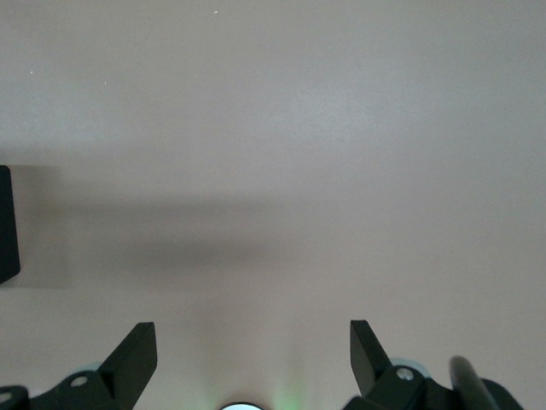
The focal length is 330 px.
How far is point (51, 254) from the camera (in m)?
0.673
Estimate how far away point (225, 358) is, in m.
0.701
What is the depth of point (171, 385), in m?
0.717
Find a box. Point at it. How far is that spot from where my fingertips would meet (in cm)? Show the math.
Where the fingertips would meet: pixel (253, 326), depth: about 16.4 cm
Box: pixel (4, 222), depth: about 63.1 cm
Ahead = object depth - fingertip depth = 63.1 - 16.4 = 46.7 cm
Right of the fingertips: about -51.1 cm
Down from the fingertips: about -2.9 cm
Straight-line distance = sqrt(ahead^2 + right^2 + down^2) = sqrt(46.7^2 + (-51.1)^2 + (-2.9)^2) = 69.3 cm
